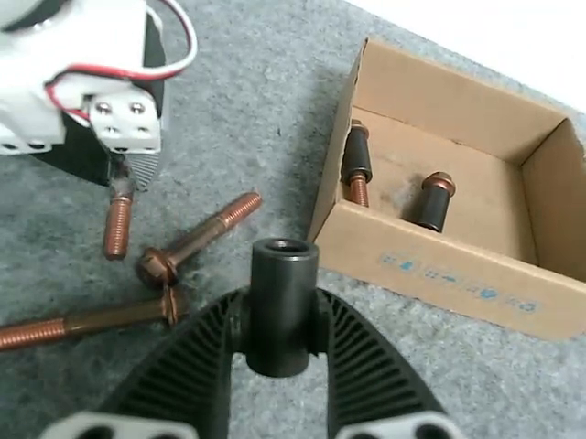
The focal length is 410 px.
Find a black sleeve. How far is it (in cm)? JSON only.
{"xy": [281, 293], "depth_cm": 11.1}
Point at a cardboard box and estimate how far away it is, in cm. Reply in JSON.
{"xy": [439, 265], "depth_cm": 19.3}
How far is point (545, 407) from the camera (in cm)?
20.6
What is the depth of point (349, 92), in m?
0.255
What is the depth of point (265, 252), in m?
0.112
